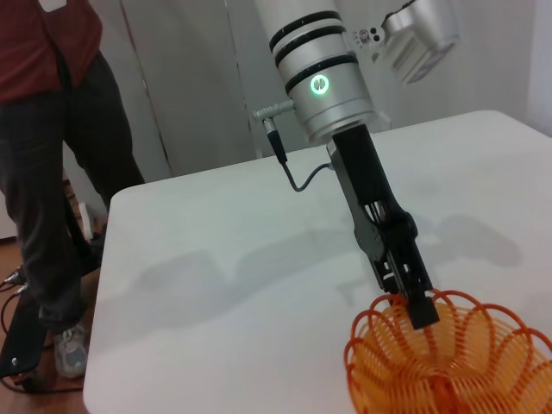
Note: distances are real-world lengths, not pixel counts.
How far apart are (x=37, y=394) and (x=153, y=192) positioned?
34.95 inches

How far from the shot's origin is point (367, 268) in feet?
1.748

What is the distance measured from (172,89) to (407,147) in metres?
1.014

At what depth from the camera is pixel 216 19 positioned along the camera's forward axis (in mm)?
1493

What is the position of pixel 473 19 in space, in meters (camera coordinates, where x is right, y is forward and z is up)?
(0.346, 0.949, 0.341)

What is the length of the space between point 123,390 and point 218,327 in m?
0.096

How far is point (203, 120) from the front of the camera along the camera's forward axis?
1.673 m

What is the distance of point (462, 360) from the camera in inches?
14.61

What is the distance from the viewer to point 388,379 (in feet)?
1.195

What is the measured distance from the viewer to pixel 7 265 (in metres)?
1.741

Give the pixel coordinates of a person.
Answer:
[52, 129]

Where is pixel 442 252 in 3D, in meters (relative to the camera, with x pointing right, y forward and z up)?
(0.168, 0.545, -0.045)

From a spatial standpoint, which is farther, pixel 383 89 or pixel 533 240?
pixel 383 89

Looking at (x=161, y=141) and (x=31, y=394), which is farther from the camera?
(x=161, y=141)

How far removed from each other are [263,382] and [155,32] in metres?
1.297

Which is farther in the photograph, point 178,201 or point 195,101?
point 195,101

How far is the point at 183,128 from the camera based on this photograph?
66.34 inches

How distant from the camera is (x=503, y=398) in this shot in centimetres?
33.9
